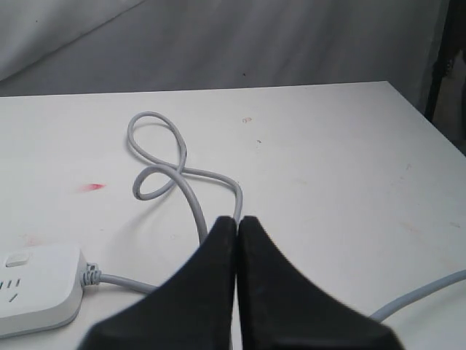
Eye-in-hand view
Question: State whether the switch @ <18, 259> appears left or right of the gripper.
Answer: Left, I think.

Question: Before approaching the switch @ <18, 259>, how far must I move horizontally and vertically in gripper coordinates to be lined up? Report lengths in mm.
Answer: Move 180 millimeters left and 112 millimeters down.

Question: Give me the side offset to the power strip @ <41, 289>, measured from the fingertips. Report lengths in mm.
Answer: 147 millimeters left.

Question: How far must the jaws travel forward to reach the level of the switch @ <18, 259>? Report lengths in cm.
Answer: Roughly 15.8 centimeters ahead of the tips.

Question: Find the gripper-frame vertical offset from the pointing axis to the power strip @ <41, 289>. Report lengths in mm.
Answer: It's 118 millimeters down in the gripper's frame.

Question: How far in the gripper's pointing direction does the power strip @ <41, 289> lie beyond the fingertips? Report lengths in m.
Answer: About 0.127 meters.

